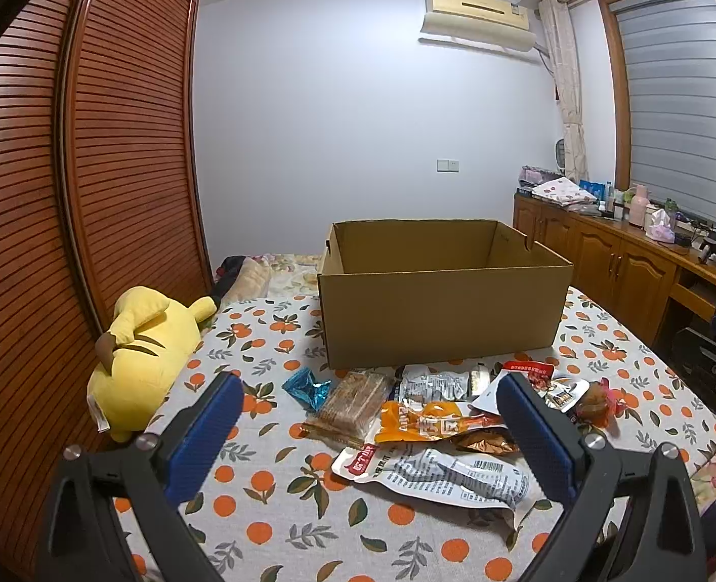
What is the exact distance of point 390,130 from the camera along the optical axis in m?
1.975

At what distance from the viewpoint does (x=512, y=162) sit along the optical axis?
2.082 m

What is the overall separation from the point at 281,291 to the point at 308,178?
46.78 inches

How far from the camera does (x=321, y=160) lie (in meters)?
2.042

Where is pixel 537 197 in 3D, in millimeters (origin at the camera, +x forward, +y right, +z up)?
(1791, 1213, 636)

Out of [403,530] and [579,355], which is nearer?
[403,530]

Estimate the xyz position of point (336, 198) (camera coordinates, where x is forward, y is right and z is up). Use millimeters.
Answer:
(2165, -159, 660)

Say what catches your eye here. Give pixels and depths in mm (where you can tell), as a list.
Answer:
- long silver pouch [450,474]: 207 mm
- open cardboard box [443,299]: 326 mm
- blue foil wrapper [306,388]: 318 mm
- orange-print tablecloth [283,547]
- slatted wardrobe [96,153]
- yellow plush toy [144,350]: 487 mm

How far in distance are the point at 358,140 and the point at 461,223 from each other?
174.9 centimetres

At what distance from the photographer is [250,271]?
1.167m

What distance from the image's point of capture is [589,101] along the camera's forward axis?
1448mm

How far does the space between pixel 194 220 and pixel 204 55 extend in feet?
5.161

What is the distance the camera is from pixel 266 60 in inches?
66.64

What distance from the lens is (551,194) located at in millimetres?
1685

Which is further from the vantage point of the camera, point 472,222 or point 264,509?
point 472,222

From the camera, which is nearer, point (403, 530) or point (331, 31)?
point (403, 530)

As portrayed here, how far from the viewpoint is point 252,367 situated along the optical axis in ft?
1.222

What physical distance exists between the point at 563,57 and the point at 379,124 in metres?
1.517
